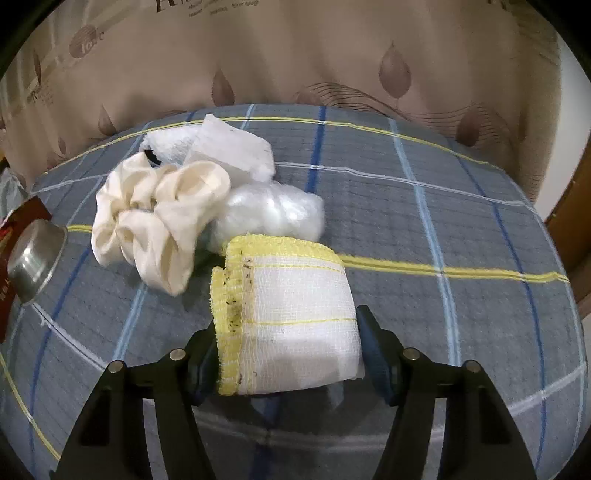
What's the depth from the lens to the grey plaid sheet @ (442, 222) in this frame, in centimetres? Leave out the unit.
16.8

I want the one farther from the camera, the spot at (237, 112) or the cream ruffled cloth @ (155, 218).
spot at (237, 112)

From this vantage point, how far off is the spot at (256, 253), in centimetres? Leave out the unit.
9.9

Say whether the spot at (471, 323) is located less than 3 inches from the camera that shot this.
No

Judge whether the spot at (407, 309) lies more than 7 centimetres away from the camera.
Yes

